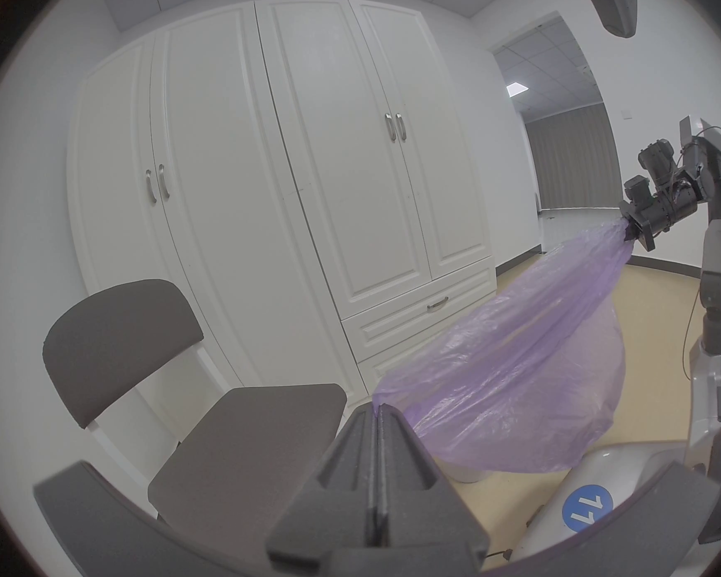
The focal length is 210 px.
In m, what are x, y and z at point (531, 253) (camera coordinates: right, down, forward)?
(1.899, -0.414, 1.959)

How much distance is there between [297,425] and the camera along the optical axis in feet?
1.13

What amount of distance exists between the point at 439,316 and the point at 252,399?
75.2 cm

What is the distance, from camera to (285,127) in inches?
21.80

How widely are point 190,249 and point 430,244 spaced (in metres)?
0.81

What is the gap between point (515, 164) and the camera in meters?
1.67

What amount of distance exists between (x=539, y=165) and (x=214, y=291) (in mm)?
7390

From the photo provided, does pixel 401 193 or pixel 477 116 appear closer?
pixel 401 193

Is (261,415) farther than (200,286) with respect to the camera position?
No

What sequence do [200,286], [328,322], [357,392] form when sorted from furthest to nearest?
[357,392], [328,322], [200,286]

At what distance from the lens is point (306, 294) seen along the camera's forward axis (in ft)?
2.21

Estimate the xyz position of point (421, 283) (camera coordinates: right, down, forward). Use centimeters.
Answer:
(23.6, -2.2, 81.8)

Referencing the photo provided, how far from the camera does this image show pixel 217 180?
1.706 ft

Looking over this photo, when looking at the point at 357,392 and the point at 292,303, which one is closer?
the point at 292,303

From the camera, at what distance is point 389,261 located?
2.482 ft

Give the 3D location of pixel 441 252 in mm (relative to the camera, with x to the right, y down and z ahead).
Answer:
(328, -147, 831)

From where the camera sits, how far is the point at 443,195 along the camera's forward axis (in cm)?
78.5

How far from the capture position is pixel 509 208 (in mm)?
1712

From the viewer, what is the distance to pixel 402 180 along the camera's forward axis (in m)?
0.72

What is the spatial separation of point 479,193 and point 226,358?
1.19 metres

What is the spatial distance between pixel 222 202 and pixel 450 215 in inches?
31.99

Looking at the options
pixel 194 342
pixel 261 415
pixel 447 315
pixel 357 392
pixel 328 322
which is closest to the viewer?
pixel 261 415

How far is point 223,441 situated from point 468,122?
7.581ft
